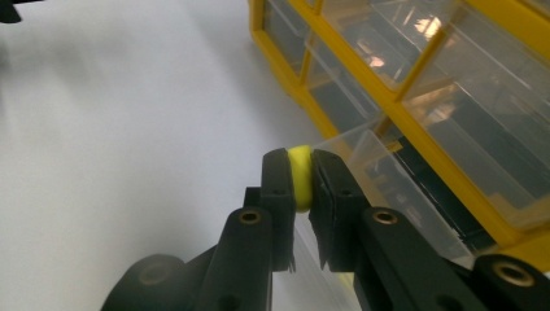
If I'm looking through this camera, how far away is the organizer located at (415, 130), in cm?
20.7 cm.
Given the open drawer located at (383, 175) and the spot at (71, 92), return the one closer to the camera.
The open drawer located at (383, 175).
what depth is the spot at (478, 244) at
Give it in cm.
18.9 cm.
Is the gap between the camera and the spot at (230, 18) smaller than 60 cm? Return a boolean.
True
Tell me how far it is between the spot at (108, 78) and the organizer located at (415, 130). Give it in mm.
368 mm.
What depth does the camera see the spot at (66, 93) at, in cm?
34.7 cm.
